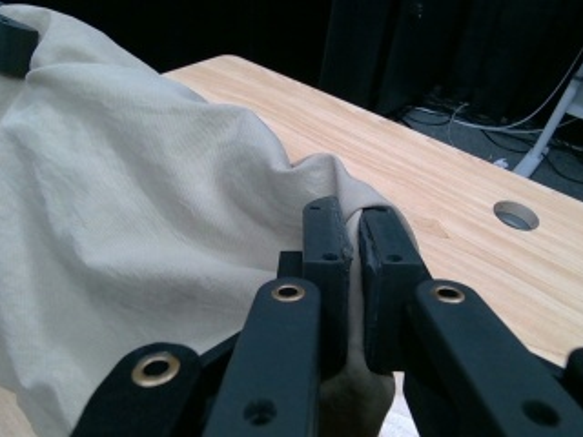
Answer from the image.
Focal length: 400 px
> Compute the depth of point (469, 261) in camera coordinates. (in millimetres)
Somewhere near 373 mm.
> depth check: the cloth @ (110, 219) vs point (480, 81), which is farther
Point (480, 81) is farther.
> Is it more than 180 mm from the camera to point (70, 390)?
no
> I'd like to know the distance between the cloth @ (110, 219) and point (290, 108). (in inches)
About 18.8 in apart.
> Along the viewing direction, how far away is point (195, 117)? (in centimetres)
It's about 14.6 cm away.
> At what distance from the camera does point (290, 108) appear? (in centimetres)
It's about 58.6 cm away.
